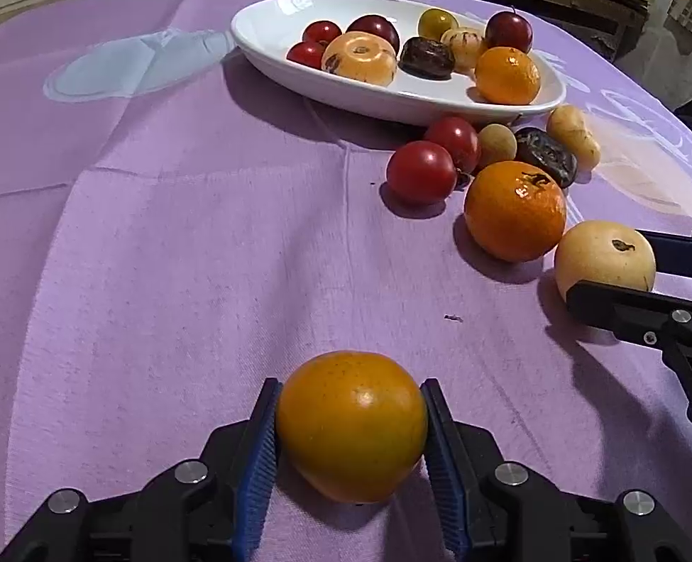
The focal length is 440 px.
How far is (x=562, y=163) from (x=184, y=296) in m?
0.211

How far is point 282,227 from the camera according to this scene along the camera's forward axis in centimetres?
18.4

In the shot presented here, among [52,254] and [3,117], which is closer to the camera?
[52,254]

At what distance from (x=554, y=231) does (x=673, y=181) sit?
9.38 inches

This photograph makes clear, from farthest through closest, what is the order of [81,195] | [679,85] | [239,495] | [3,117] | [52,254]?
[679,85]
[3,117]
[81,195]
[52,254]
[239,495]

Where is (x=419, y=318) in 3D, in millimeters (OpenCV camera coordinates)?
(28, 14, 162)

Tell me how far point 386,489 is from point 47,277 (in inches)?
5.71

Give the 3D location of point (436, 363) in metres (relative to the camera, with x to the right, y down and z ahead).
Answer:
(0.032, 0.029, 0.149)

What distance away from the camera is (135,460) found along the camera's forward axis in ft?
0.368

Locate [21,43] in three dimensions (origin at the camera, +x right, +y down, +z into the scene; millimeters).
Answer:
(-383, -278, 349)

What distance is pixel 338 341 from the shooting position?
5.90 inches

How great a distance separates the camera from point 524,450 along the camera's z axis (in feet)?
0.424

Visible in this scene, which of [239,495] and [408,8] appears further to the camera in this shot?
[408,8]

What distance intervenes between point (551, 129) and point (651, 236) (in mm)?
112

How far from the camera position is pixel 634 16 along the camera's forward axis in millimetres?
1177

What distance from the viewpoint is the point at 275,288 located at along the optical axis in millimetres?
162

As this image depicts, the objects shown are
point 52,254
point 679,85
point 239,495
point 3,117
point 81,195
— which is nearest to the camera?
point 239,495

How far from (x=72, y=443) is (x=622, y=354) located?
213mm

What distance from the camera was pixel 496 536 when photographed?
0.061m

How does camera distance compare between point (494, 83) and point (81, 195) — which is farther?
point (494, 83)

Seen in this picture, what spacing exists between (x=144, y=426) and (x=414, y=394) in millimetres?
83

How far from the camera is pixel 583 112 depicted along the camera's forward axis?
0.340 meters

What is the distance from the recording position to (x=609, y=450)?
0.428ft
